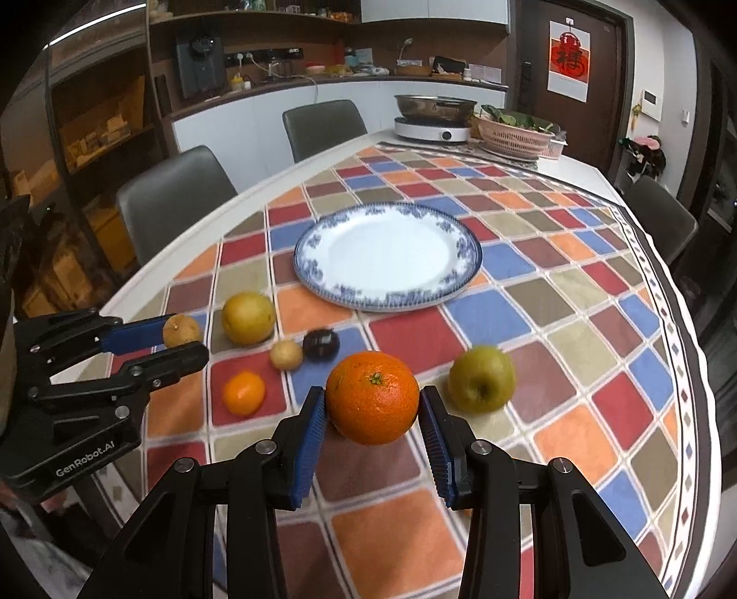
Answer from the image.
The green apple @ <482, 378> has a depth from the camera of 17 cm.
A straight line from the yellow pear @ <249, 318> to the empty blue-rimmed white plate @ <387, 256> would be 17 cm long.
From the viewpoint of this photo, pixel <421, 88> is 147 cm away.
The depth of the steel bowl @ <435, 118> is 67 cm.
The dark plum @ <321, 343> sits 22 cm from the camera.
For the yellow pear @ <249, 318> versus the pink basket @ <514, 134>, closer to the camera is the yellow pear.
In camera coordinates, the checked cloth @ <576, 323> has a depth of 25 cm.
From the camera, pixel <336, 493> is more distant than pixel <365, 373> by 5 cm.
